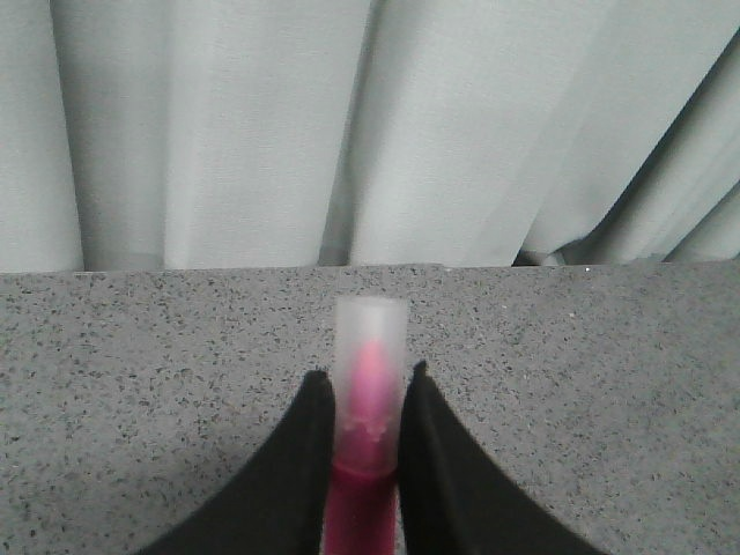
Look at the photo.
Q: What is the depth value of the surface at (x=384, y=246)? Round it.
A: The depth of the surface at (x=384, y=246) is 37 cm.
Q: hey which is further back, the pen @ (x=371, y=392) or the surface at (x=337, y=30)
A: Between the pen @ (x=371, y=392) and the surface at (x=337, y=30), the greater distance from the camera belongs to the surface at (x=337, y=30).
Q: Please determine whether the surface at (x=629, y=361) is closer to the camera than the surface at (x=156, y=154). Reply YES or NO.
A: NO
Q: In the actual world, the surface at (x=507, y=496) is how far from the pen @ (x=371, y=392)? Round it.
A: Going straight from the surface at (x=507, y=496) to the pen @ (x=371, y=392) covers 3 cm.
